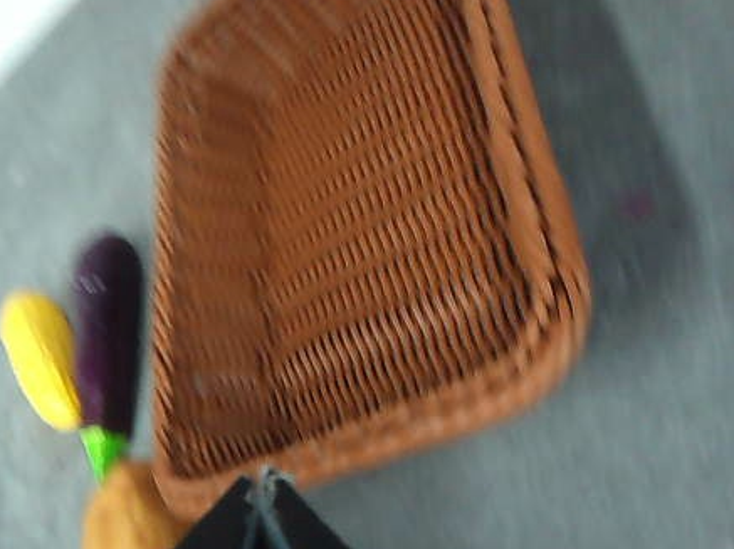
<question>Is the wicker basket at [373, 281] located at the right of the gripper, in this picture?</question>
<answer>yes</answer>
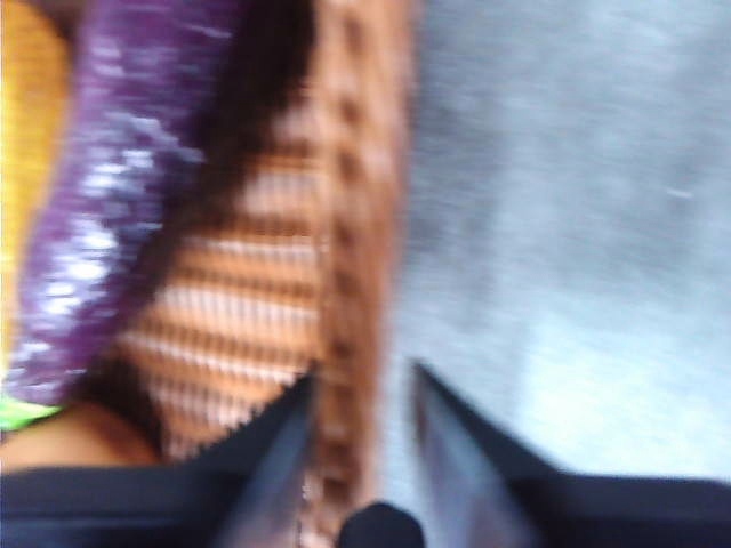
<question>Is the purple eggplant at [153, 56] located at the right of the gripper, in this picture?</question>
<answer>no</answer>
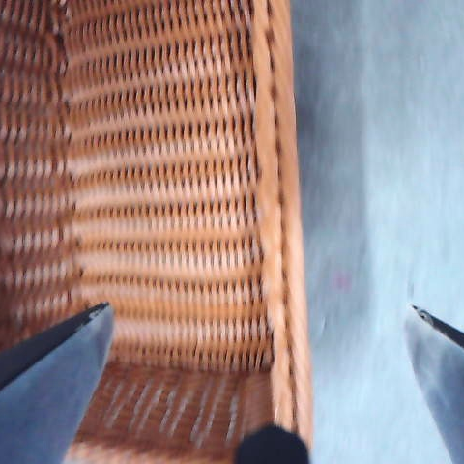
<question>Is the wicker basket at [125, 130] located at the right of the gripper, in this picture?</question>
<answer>no</answer>
